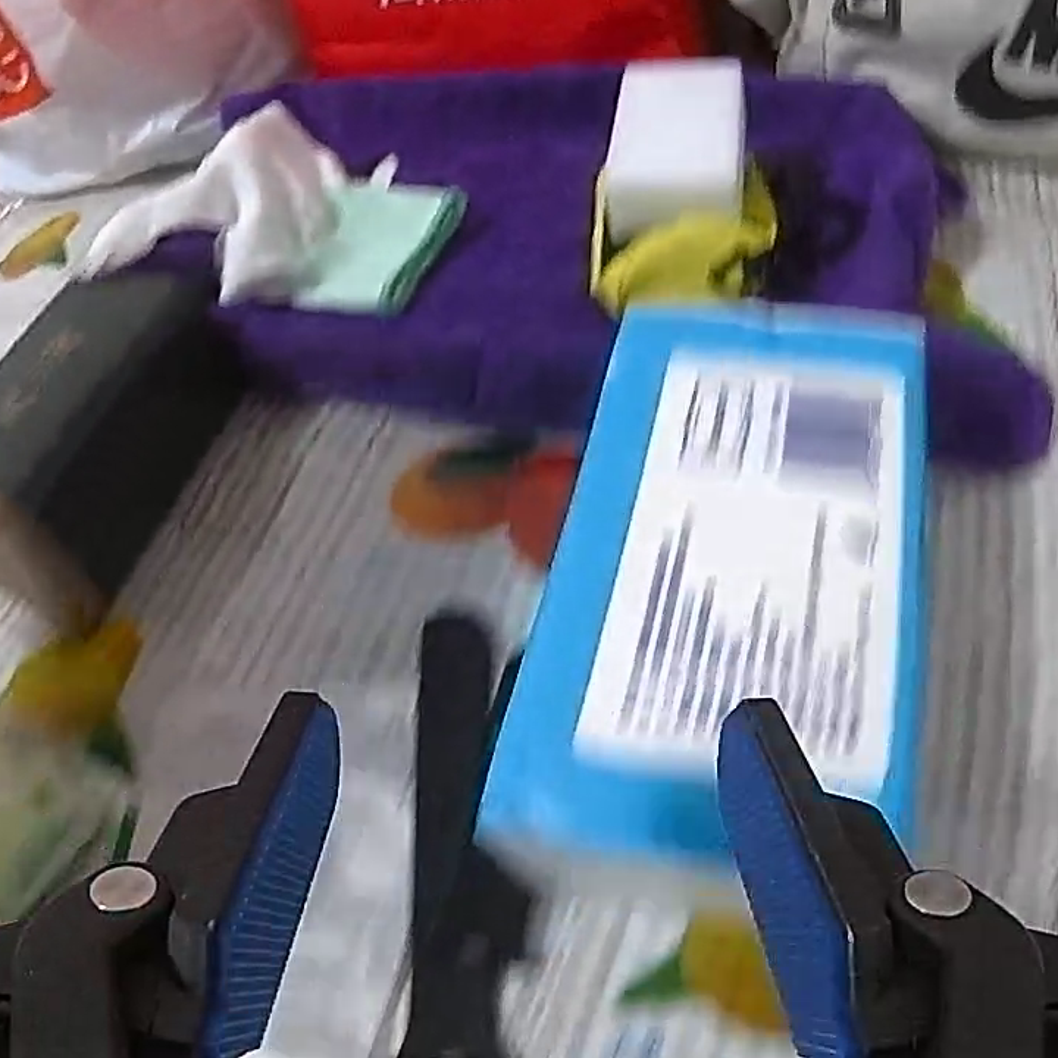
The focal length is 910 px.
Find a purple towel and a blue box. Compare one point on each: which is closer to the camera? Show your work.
Purple towel: pixel (503, 338), depth ≈ 29.9 cm
Blue box: pixel (739, 550), depth ≈ 20.1 cm
Compare the depths: 20.1 < 29.9
Answer: blue box
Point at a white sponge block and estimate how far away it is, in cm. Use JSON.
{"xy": [673, 159], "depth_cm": 31.5}
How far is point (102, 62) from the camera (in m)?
0.432
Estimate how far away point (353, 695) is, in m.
0.262
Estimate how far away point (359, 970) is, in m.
0.206
